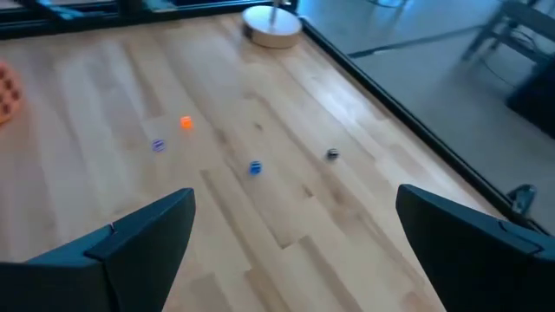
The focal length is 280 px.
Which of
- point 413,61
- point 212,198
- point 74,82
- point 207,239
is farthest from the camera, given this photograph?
point 413,61

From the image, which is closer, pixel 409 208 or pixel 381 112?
pixel 409 208

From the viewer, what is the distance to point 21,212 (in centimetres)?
33.2

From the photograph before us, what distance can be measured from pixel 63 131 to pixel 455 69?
320.9 centimetres

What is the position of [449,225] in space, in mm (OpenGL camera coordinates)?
(50, -21, -80)

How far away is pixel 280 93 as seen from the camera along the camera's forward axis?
1.821ft

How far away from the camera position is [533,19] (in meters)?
2.38

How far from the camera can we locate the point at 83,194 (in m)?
0.36

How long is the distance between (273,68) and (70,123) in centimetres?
38.0

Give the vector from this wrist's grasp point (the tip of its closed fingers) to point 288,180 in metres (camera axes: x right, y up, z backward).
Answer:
(0.008, -0.022, -0.321)

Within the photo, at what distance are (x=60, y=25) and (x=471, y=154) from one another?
7.734ft

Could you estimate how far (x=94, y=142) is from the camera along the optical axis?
40.9cm

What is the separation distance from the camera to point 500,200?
467 millimetres

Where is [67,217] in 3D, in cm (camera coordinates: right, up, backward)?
(-25.4, -7.7, -33.9)

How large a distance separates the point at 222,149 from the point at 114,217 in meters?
0.17

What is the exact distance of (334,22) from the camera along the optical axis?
279.0 centimetres

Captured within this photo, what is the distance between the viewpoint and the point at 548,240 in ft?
0.22

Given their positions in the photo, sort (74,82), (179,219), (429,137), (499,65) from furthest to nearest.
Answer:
(499,65) > (429,137) > (74,82) > (179,219)

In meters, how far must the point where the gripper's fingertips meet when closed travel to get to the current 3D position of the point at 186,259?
0.28

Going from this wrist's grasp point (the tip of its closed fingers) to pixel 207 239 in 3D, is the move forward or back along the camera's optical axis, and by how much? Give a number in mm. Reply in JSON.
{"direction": "forward", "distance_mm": 244}

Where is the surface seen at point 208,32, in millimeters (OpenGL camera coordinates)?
(-155, 278, -643)

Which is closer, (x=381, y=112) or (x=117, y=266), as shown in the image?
(x=117, y=266)

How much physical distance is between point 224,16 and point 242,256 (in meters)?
0.60

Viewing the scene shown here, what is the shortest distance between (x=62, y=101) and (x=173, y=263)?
1.592ft

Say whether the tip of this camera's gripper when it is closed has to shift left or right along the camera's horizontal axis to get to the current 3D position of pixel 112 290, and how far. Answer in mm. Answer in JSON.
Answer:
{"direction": "left", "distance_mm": 46}

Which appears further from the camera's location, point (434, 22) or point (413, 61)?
point (434, 22)

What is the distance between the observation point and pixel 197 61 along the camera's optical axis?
569mm
